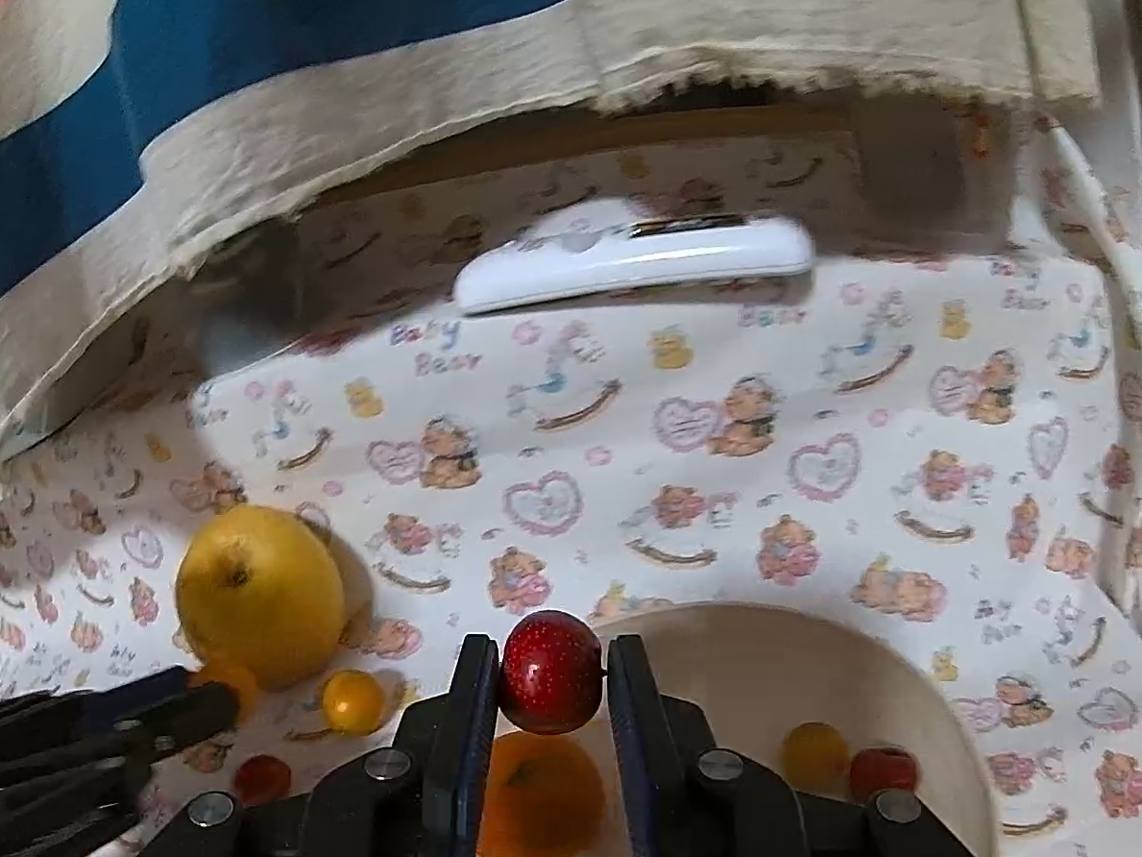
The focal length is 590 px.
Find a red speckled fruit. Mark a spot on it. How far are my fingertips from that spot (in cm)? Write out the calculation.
Where the fingertips would meet: at (556, 661), depth ≈ 12.9 cm
Red speckled fruit: at (553, 673), depth ≈ 11.5 cm
Ahead = object depth - fingertip depth = 11.5 - 12.9 = -1.4 cm
Right of the fingertips ≈ -0.1 cm
Down from the fingertips ≈ -0.1 cm
Distance = √(ahead² + right² + down²) = √((-1.4)² + (-0.1)² + (-0.1)²) = 1.4 cm
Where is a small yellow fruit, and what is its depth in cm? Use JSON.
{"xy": [814, 750], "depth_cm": 17.2}
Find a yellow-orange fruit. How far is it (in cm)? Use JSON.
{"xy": [353, 702], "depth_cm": 24.2}
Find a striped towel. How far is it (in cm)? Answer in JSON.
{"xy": [265, 44], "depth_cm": 13.1}
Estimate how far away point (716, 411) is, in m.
0.239
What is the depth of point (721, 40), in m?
0.119
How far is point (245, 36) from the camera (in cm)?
12.5
